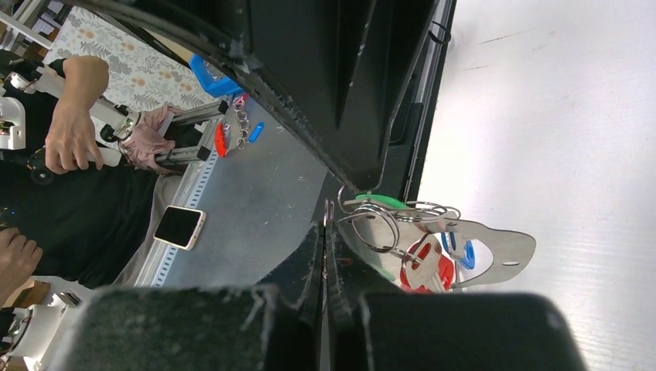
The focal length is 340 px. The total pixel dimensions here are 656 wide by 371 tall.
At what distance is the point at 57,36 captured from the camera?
1968 mm

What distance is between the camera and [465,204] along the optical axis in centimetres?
35.1

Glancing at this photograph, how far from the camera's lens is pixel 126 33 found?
215.0cm

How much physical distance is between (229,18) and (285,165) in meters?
0.494

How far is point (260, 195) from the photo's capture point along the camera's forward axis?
579 mm

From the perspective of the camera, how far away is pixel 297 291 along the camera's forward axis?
74 mm

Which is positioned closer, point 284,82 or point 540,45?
point 284,82

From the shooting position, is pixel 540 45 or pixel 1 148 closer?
pixel 540 45

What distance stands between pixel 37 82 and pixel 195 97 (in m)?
1.707

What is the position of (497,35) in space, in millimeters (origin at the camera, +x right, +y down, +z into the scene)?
(215, -195, 420)

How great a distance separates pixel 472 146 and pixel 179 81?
95.57 inches

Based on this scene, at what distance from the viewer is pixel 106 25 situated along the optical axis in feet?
6.818

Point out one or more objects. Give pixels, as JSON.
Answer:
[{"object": "blue tag", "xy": [466, 250]}]

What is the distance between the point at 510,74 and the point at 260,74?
38.7 centimetres

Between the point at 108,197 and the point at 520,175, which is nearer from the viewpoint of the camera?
the point at 520,175

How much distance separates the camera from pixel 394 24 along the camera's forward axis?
108 millimetres

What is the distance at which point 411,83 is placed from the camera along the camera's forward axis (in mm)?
469

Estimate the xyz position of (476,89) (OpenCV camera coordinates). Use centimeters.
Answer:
(18.0, -12.1, 40.4)
